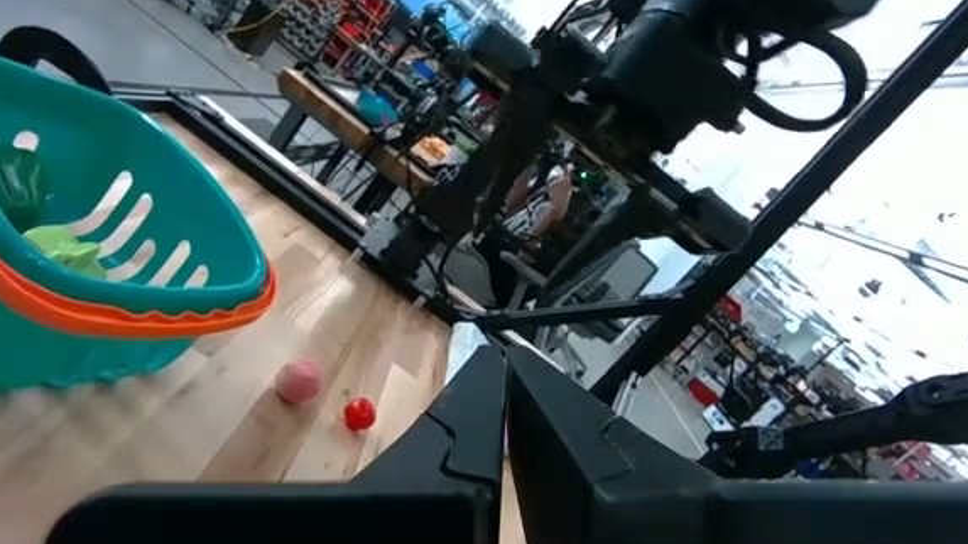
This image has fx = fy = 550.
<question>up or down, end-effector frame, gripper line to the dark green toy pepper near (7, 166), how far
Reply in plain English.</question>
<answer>A correction of 0.4 centimeters up.</answer>
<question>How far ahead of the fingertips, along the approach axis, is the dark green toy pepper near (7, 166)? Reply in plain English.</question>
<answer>25.9 centimeters along the approach axis.</answer>
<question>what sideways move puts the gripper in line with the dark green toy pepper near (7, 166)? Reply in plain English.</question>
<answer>Best guess: 30.8 centimeters to the left.</answer>
